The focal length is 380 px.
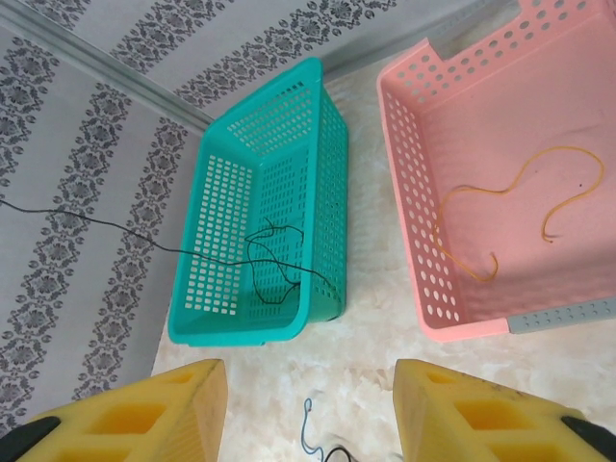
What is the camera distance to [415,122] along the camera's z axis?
0.441 m

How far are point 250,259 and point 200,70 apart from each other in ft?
1.269

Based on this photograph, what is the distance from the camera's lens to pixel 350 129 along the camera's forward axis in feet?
1.780

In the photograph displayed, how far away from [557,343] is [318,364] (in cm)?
25.5

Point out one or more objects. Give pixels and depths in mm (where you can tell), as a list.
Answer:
- teal basket (251,332): 395 mm
- thin orange cable (501,192)
- pink basket (404,192): 355 mm

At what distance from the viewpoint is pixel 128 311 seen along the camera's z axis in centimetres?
75.4

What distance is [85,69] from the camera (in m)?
0.713

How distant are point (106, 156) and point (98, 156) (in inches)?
0.56

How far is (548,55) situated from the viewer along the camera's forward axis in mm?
372

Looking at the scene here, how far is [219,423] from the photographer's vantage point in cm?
9.0

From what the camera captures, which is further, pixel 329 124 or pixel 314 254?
pixel 329 124

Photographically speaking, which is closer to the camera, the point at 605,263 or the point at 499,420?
the point at 499,420

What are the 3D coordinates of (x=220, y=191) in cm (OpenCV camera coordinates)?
(-14.1, -7.1, 61.4)

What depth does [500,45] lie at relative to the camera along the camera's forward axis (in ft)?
1.244

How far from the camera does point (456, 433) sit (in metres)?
0.059

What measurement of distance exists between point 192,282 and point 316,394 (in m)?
0.236

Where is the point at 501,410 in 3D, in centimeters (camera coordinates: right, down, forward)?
(3.6, 3.3, 7.0)
